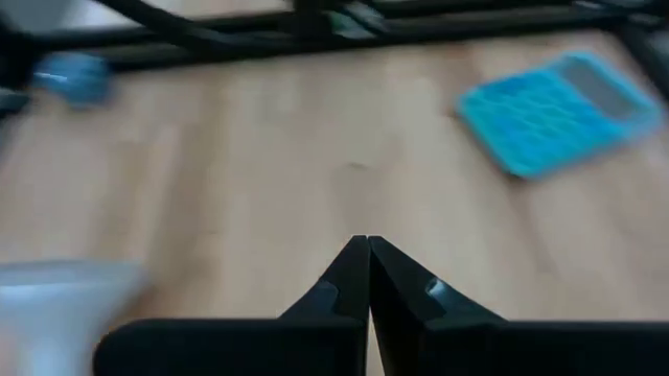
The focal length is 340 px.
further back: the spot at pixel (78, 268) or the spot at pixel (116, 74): The spot at pixel (116, 74)
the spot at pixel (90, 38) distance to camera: 42 cm
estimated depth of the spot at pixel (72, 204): 32 cm
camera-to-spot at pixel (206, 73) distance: 41 cm
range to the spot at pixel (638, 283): 25 cm
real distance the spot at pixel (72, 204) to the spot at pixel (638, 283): 49 cm
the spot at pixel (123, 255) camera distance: 29 cm
